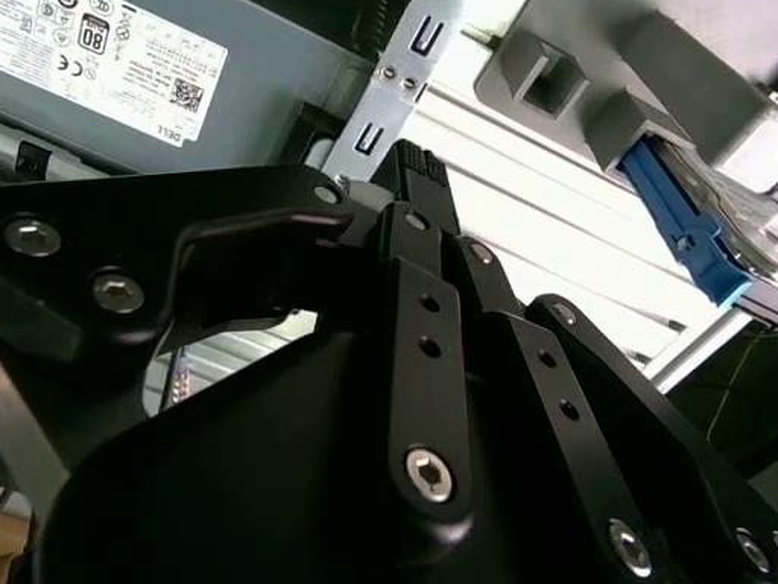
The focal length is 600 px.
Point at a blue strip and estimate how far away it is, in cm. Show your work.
Position in the image: (692, 234)
Edges: (663, 236), (705, 211)
Apparent span = √((705 - 663)² + (236 - 211)²) = 49 px
Actual span ≈ 2.1 cm
Distance = focal length · actual span / apparent span = 600 · 2.1 / 49 = 25.7 cm
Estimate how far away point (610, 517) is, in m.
0.068
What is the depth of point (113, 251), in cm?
7.7
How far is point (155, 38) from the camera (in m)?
0.196
